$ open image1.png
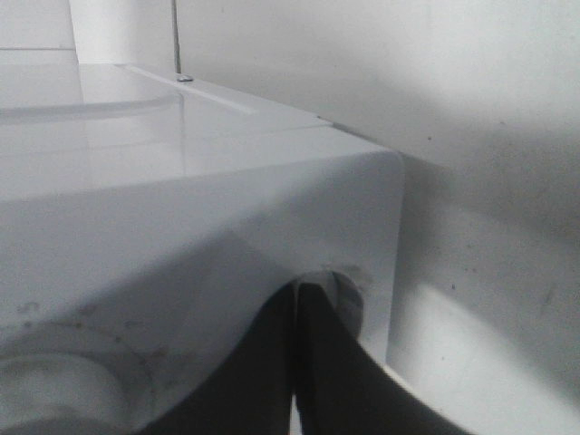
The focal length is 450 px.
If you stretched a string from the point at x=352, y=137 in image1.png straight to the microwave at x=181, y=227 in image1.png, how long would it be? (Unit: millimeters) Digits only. 58
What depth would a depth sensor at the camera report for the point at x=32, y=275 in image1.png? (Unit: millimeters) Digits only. 77
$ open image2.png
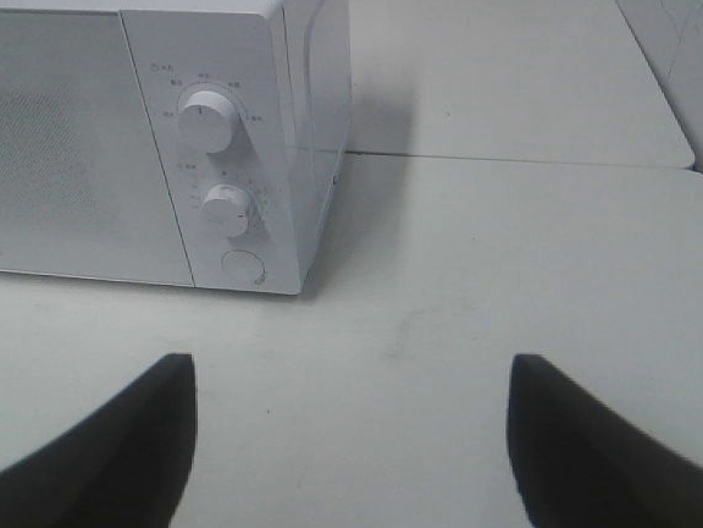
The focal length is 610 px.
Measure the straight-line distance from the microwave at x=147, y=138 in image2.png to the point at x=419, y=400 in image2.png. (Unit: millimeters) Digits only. 268
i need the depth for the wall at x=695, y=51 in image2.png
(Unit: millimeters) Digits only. 710
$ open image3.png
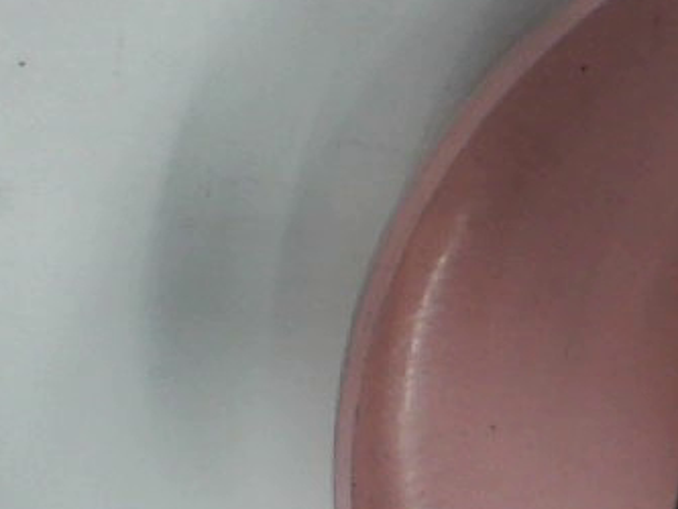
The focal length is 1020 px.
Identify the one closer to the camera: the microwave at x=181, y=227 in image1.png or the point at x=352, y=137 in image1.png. microwave at x=181, y=227 in image1.png
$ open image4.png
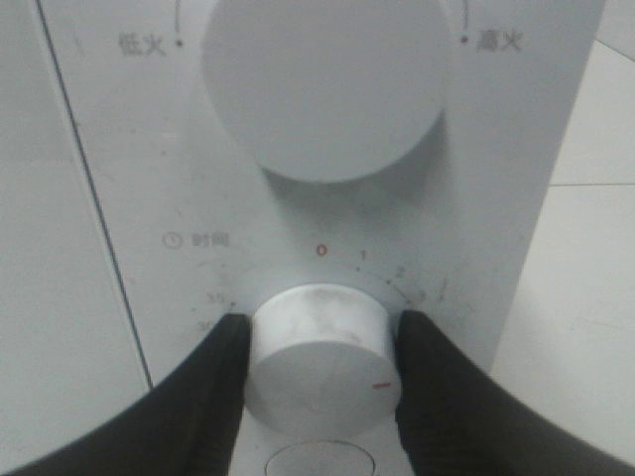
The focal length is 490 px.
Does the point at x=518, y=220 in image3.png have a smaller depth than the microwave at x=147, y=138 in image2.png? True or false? true
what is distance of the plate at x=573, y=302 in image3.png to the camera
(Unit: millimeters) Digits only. 203
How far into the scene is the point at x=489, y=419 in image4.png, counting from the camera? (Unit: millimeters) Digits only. 75
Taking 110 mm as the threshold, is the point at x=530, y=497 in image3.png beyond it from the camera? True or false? true
